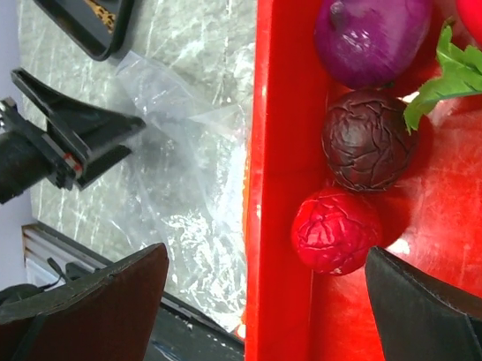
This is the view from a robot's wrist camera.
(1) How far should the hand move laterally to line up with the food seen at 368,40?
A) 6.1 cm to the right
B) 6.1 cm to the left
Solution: A)
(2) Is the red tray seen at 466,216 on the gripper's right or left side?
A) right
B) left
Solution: A)
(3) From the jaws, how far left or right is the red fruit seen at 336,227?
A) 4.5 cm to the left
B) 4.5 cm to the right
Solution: B)
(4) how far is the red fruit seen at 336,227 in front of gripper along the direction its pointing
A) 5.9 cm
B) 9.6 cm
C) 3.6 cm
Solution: A)
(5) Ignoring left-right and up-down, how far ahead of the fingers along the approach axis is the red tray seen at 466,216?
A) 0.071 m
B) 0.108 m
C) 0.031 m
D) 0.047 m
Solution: A)
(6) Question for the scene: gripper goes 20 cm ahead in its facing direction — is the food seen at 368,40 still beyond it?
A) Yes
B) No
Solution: B)
